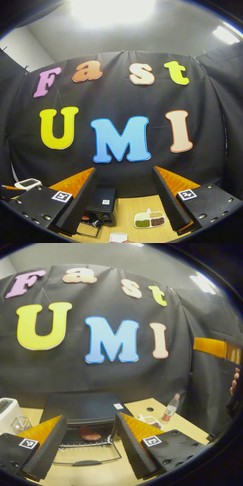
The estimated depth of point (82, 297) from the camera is 21 inches.
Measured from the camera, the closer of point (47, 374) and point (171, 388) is point (47, 374).
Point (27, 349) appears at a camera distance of 16 inches.
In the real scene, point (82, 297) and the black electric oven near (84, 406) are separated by 28 inches, point to point.
